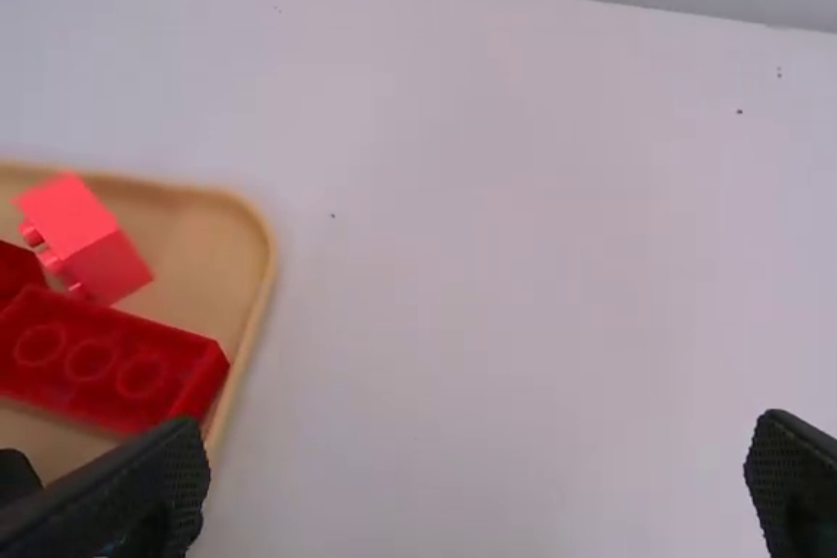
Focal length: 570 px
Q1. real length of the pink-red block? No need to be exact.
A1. I make the pink-red block about 46 millimeters.

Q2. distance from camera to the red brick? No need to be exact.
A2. Looks like 166 millimeters.

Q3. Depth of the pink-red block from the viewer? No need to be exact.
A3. It's 180 millimeters away.

